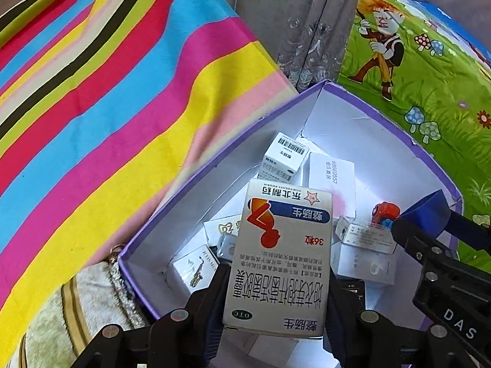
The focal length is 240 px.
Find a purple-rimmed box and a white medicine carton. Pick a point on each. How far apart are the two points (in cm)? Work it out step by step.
Purple-rimmed box: at (395, 171), depth ≈ 31.8 cm
White medicine carton: at (278, 287), depth ≈ 9.3 cm
Difference across the image ≈ 19.5 cm
Depth difference = 31.8 - 9.3 = 22.5 cm
Total distance = sqrt(difference across the image^2 + depth difference^2) = sqrt(19.5^2 + 22.5^2) = 29.8 cm
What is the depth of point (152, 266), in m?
0.20
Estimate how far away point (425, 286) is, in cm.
9.5
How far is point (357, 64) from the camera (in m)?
0.47
